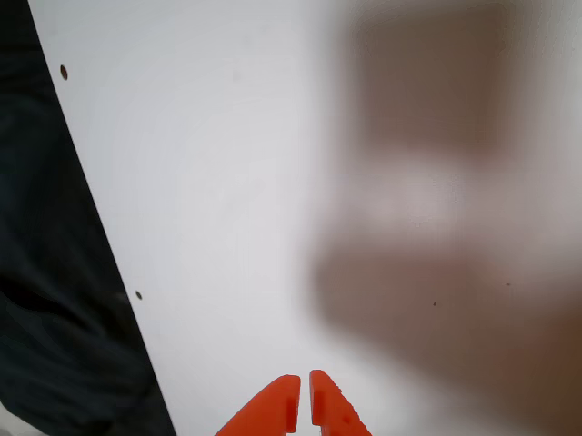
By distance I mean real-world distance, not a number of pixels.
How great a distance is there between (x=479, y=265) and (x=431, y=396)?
0.065m

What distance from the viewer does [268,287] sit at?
0.157m

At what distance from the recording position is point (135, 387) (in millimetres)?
450

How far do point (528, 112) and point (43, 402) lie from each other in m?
0.635

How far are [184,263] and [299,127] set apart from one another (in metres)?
0.117

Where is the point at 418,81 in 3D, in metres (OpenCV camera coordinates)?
(0.036, -0.040, 0.089)

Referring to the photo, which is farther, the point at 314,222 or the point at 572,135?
the point at 314,222

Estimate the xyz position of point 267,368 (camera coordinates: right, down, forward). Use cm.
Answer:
(-1.3, 8.6, 18.5)

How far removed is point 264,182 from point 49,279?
32.5cm

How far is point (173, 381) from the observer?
10.57 inches

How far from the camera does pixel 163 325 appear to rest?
0.237 meters

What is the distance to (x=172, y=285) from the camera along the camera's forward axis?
20.7cm

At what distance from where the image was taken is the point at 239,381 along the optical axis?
0.209 metres

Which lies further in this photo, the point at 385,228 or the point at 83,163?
the point at 83,163

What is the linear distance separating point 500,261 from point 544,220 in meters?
0.017

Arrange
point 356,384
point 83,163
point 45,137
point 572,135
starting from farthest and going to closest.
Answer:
point 45,137
point 83,163
point 356,384
point 572,135

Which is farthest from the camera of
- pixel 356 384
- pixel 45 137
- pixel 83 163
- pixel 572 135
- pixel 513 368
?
pixel 45 137

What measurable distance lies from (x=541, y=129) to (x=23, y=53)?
347 mm

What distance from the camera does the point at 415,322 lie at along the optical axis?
120 millimetres

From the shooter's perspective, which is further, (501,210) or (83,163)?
(83,163)

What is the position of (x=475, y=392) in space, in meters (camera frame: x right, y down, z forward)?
(0.069, 0.064, 0.118)

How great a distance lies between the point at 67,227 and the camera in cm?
31.4

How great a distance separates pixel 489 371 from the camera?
111 millimetres
